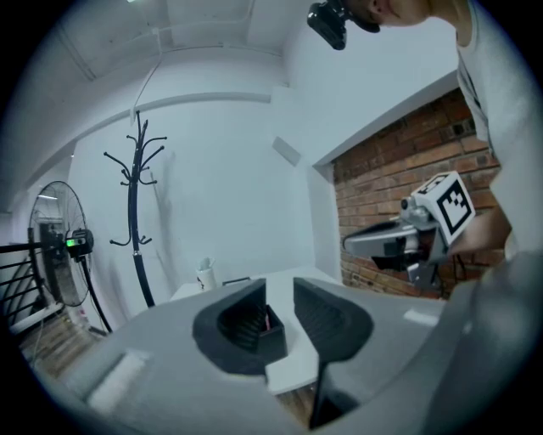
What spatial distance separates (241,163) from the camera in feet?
2.68

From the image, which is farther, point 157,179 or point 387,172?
point 157,179

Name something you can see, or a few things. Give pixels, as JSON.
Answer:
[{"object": "holder", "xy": [273, 345]}]

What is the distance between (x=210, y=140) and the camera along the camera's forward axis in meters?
0.76

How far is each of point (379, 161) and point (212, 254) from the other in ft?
3.44

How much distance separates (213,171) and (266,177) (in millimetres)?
360

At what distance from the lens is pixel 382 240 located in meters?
0.14

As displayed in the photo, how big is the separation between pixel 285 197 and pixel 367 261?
25.36 inches

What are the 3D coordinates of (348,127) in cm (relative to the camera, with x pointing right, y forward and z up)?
(33.1, 45.7, 40.1)

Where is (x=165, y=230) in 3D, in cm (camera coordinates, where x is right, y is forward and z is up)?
(-69.4, 67.7, -9.0)

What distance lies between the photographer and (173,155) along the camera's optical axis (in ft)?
2.28

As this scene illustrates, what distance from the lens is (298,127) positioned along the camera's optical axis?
30.88 inches

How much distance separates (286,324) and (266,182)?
0.78m

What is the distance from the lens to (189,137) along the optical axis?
0.72 metres

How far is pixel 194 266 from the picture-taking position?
2.348ft

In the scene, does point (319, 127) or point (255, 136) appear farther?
point (255, 136)

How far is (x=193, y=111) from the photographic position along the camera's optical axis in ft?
2.38

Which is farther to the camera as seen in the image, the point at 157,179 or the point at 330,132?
the point at 157,179
